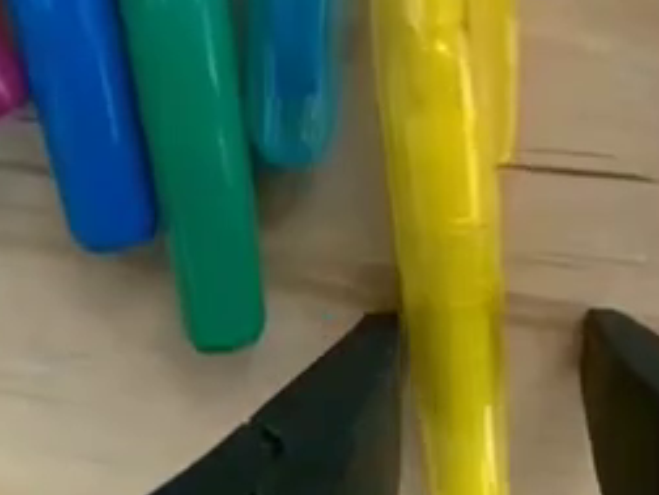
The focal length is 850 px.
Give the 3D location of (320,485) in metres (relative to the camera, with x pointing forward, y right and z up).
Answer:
(0.065, -0.001, -0.018)

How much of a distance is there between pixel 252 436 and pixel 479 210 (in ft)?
0.12

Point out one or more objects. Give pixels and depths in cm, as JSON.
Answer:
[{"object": "yellow marker", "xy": [445, 226], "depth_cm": 9.4}]

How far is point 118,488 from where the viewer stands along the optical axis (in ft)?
0.41

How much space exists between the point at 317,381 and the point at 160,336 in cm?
3.5

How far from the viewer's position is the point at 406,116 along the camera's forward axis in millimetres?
90

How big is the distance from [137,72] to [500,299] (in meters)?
0.05

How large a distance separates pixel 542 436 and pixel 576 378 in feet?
0.03

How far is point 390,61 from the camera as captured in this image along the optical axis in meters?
0.09

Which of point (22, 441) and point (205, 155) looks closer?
point (205, 155)

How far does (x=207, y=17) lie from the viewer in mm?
86

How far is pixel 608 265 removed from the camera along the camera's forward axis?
0.341ft

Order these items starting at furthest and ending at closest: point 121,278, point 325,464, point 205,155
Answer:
1. point 121,278
2. point 205,155
3. point 325,464

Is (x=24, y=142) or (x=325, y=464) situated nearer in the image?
(x=325, y=464)

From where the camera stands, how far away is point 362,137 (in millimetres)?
100

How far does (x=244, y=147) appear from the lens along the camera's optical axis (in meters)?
0.09

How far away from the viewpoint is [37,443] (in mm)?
122

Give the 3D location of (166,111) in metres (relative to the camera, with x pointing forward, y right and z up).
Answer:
(0.089, -0.017, 0.014)
